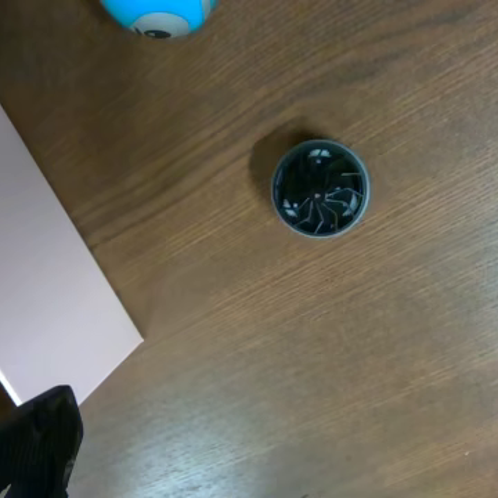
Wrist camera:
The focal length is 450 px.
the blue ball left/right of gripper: left
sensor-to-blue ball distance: 206mm
